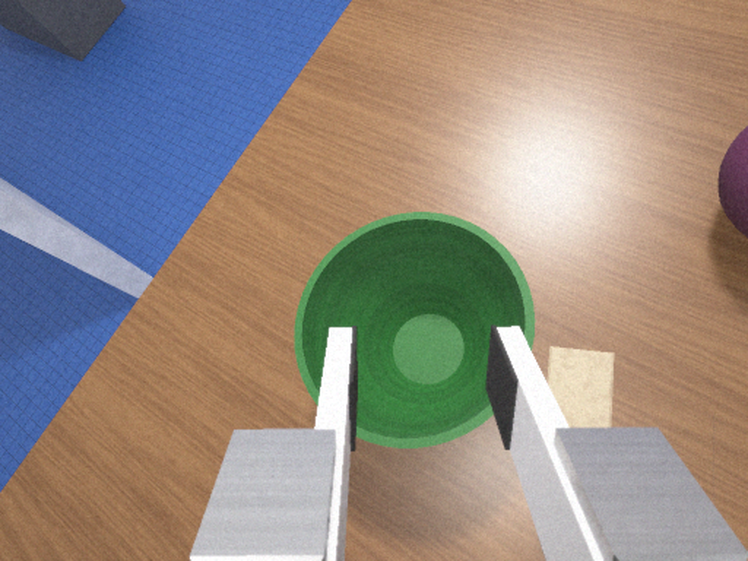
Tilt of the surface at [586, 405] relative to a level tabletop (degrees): 0 degrees
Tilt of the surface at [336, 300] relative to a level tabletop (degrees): 61 degrees
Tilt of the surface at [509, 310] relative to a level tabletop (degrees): 61 degrees
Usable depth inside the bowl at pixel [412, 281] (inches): 1.6 inches
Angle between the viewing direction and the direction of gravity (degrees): 27 degrees
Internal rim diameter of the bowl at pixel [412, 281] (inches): 3.4 inches
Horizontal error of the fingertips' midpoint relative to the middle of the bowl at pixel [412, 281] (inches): 1.6 inches
